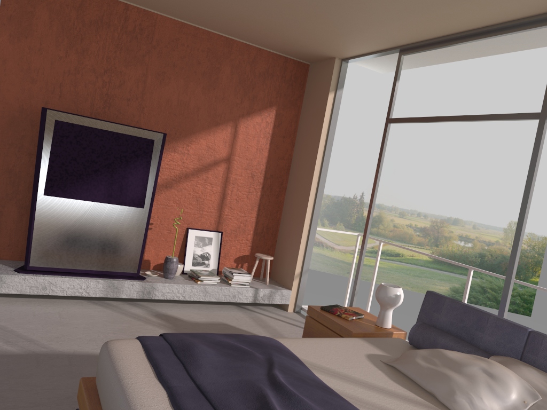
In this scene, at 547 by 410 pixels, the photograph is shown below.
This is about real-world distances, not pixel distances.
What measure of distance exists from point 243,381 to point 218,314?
120 inches

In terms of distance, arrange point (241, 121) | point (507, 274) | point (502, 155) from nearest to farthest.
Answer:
point (507, 274) → point (241, 121) → point (502, 155)

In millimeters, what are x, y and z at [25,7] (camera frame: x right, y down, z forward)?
(-2425, -1929, 4629)

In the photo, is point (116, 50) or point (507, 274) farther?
point (116, 50)

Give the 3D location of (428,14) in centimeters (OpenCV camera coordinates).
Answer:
(128, -159, 393)

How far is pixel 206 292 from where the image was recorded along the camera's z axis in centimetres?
531

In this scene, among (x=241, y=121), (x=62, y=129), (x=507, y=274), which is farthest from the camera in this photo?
(x=241, y=121)

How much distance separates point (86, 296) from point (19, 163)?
4.93 feet

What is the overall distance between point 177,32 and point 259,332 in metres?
3.43

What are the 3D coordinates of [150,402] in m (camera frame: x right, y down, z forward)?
(-0.51, 0.83, 1.97)

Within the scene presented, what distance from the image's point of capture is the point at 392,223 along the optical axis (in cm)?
2206

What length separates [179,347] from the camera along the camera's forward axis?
254 centimetres

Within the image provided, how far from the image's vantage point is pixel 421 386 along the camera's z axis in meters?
2.65

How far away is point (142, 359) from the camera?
239 cm

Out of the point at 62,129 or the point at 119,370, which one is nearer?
the point at 119,370

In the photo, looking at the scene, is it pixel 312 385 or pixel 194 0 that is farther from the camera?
pixel 194 0

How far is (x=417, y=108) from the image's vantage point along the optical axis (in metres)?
21.8

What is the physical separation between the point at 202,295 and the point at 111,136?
1.97 m

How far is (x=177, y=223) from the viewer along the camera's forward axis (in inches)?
210

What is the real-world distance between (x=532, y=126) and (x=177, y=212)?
20080 mm

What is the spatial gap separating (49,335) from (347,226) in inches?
762

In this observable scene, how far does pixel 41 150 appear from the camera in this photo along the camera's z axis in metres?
4.50

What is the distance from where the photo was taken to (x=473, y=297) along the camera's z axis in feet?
70.4
